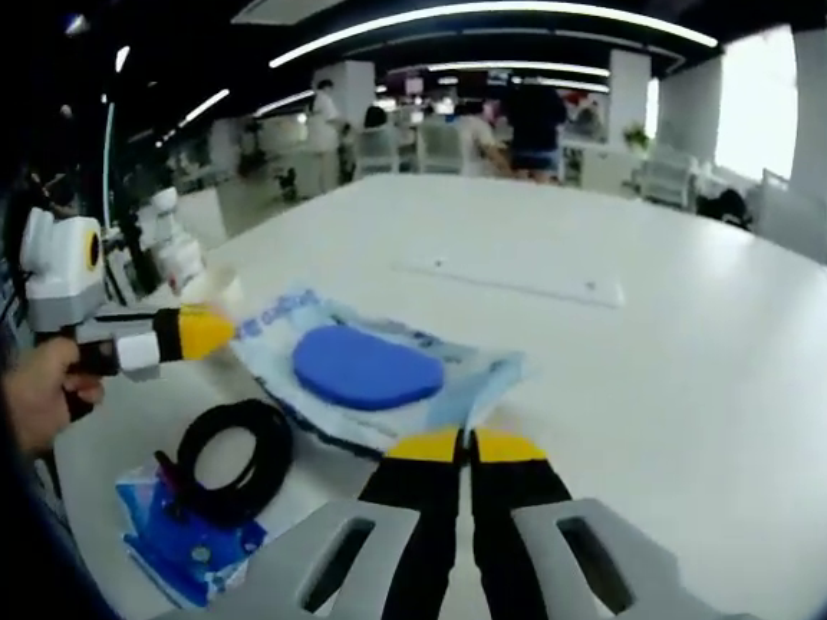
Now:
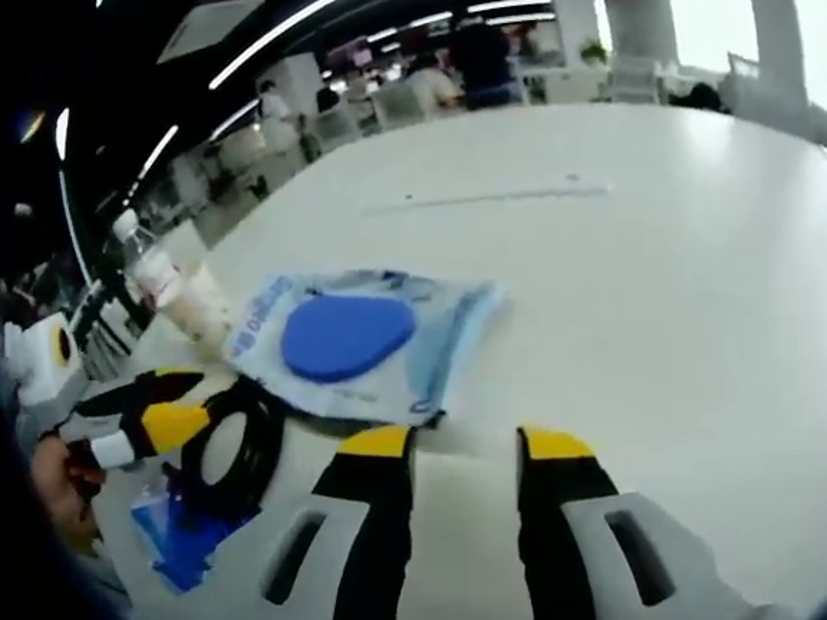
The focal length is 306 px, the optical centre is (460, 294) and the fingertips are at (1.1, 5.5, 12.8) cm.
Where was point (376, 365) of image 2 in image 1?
[399, 406]
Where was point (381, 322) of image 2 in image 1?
[408, 370]
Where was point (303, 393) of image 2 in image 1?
[310, 406]
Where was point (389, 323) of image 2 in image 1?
[417, 374]
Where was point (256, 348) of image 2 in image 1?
[262, 343]
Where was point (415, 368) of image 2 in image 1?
[440, 418]
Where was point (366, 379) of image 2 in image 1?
[386, 416]
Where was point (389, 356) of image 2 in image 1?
[414, 402]
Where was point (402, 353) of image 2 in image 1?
[428, 403]
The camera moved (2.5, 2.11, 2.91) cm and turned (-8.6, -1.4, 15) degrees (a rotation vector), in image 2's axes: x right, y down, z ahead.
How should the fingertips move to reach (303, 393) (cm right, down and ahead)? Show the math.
Same point in image 1: (310, 406)
Lens distortion: too large to triangulate
Estimated depth ~ 16.2 cm
Right of the camera ~ -9.6 cm
Down from the camera ~ 6.1 cm
Offset = (right, down, depth) - fingertips = (-9.6, 6.1, 16.2) - (1.1, 5.5, 12.8) = (-10.7, 0.6, 3.4) cm
Is that point where the fingertips would close? no
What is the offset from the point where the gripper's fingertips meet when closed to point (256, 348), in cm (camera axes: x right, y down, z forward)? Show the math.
Same point in image 1: (262, 343)
Lens distortion: too large to triangulate
Estimated depth ~ 20.9 cm
Right of the camera ~ -16.9 cm
Down from the camera ~ 4.4 cm
Offset = (right, down, depth) - fingertips = (-16.9, 4.4, 20.9) - (1.1, 5.5, 12.8) = (-18.0, -1.1, 8.1) cm
Is that point where the fingertips would close? no
